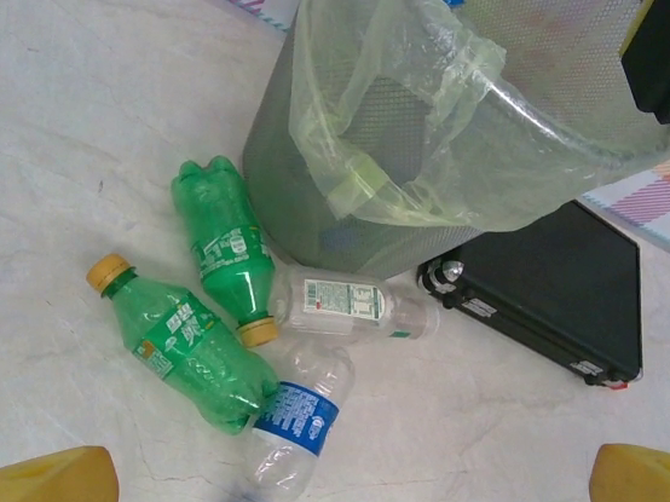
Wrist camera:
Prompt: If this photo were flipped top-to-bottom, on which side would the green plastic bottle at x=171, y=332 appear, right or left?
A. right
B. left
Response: B

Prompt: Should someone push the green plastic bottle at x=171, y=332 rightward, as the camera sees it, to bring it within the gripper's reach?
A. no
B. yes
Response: B

